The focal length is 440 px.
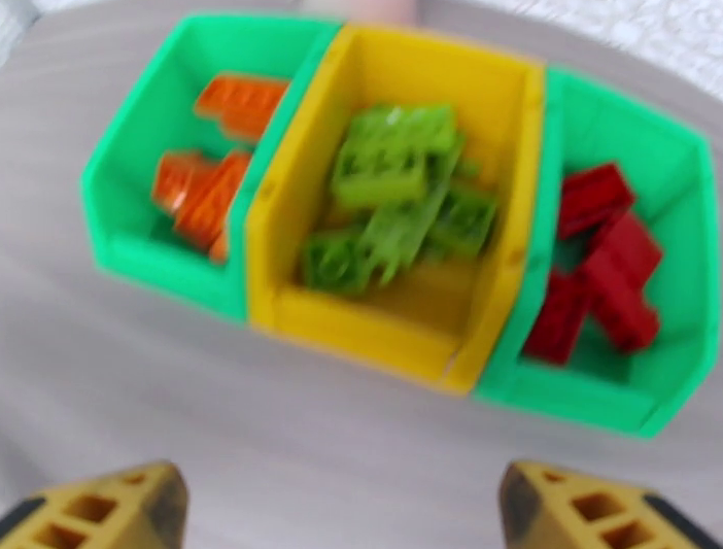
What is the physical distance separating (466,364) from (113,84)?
15.46 inches

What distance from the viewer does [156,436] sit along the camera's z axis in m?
0.241

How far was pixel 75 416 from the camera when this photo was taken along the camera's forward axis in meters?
0.247

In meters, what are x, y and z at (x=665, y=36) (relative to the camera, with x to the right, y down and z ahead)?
(0.304, -0.234, 0.281)

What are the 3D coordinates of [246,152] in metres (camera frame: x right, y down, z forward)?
(-0.080, -0.085, 0.285)

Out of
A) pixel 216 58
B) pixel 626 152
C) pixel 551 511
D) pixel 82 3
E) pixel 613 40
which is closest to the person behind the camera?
pixel 551 511

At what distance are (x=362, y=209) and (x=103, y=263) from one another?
169mm

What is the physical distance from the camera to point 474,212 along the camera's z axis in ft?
0.791

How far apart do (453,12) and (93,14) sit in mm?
445

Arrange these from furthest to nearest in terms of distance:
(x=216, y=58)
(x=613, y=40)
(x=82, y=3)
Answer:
(x=82, y=3)
(x=613, y=40)
(x=216, y=58)

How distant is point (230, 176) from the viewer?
274 mm

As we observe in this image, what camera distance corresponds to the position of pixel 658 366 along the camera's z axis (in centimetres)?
19.5

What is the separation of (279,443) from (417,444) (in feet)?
0.262

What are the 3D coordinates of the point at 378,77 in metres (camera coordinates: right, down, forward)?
(0.011, -0.123, 0.251)

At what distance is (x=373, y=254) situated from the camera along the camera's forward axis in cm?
23.9

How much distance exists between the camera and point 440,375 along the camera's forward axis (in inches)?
8.05

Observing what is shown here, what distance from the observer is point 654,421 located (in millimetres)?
181

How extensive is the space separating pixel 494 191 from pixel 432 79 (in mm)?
81

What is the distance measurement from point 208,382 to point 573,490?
8.89 inches

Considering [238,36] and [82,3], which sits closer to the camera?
[238,36]

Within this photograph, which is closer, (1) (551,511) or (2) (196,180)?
(1) (551,511)

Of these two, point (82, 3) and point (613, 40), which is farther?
point (82, 3)

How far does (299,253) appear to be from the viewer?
0.778ft
